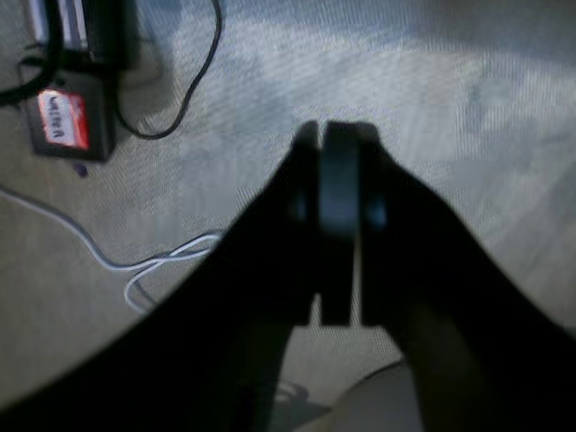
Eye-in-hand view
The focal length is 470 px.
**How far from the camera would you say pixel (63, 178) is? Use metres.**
0.776 metres.

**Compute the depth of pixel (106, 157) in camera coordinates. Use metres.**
0.654 metres.

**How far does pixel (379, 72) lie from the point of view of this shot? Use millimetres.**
670 millimetres.

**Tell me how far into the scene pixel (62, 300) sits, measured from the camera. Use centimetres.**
93.3 centimetres.

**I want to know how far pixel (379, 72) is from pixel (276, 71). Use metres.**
0.149 metres.

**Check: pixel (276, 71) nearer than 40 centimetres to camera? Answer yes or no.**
No.

